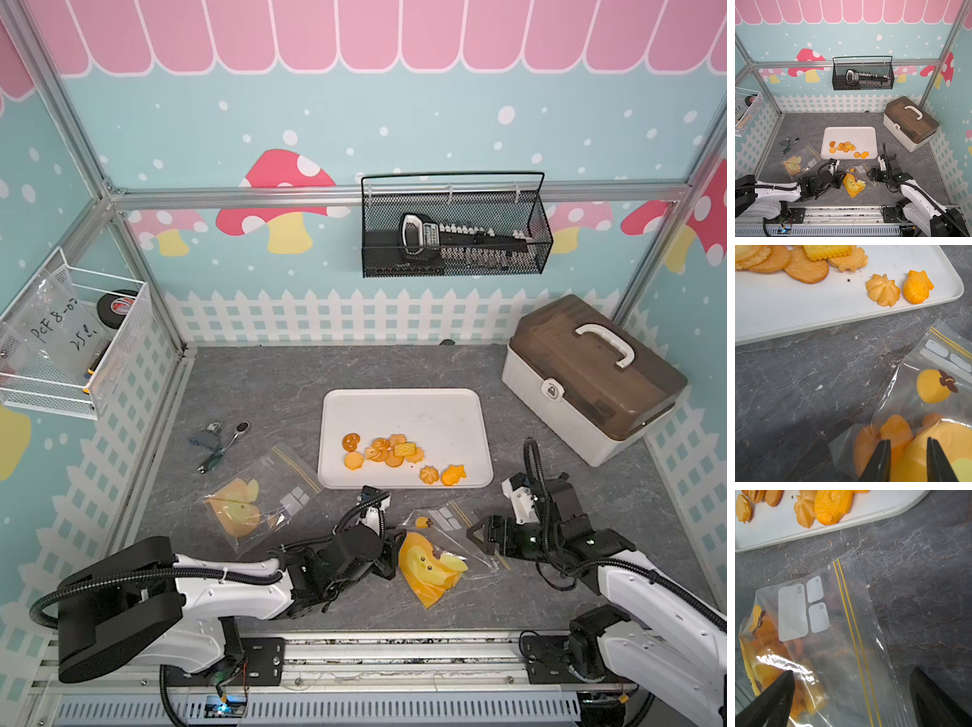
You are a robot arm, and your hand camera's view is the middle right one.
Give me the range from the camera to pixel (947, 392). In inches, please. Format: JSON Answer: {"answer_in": 5.8}
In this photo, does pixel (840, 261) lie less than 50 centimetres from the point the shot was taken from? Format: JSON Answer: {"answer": true}
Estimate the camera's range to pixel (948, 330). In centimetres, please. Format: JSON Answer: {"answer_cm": 20.9}
